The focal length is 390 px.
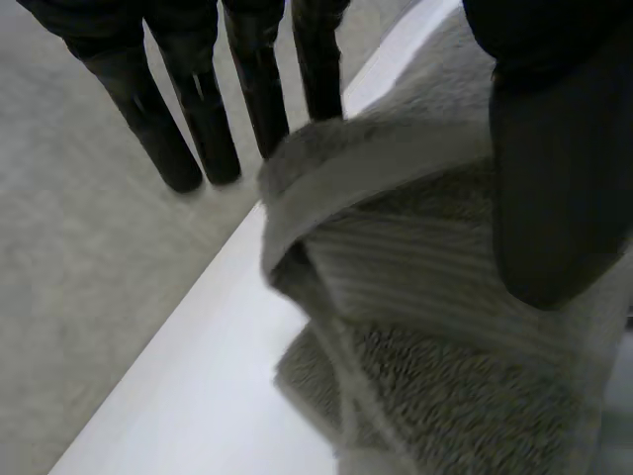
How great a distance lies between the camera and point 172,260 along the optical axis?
22.81 inches

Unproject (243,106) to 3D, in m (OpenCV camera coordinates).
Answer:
(-0.121, -0.222, 0.639)

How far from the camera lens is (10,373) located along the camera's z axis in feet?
1.57

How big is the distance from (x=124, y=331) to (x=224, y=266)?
0.550 ft

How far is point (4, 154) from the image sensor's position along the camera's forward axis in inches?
18.77

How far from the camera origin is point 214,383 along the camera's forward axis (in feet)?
1.21

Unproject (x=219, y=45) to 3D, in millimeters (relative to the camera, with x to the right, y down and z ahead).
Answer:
(-157, -313, 617)

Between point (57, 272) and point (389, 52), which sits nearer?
point (57, 272)

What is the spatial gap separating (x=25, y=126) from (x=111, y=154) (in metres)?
0.10

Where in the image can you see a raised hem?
[376,163]

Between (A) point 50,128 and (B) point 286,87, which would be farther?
(B) point 286,87

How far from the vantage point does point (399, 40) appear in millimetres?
690

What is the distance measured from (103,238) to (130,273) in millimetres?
60

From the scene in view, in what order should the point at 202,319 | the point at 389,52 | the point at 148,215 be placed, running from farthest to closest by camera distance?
the point at 389,52 > the point at 148,215 > the point at 202,319

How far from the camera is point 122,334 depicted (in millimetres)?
542

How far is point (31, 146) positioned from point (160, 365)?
0.32m

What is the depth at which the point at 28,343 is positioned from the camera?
487mm

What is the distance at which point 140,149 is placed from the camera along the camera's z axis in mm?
559
